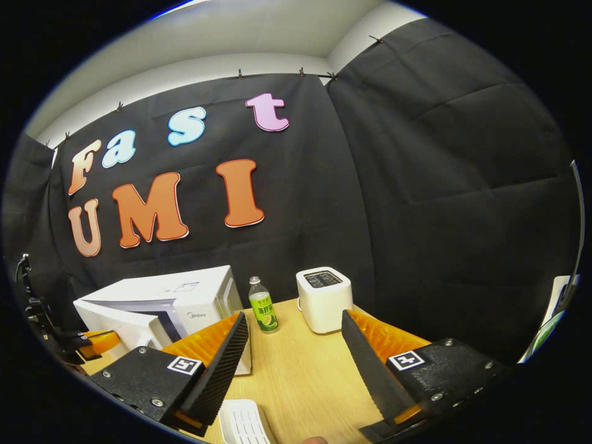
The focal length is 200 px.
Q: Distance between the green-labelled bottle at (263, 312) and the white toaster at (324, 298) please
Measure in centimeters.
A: Somewhere around 19.2 cm.
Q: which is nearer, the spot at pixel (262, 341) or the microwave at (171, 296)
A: The microwave at (171, 296) sits closer.
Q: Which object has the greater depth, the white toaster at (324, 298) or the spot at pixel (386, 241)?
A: The spot at pixel (386, 241) is farther.
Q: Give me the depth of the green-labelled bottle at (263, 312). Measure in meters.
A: 0.518 m.
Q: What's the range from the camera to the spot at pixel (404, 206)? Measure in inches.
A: 30.8 in or so.
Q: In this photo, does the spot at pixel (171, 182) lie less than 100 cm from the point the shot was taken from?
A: Yes
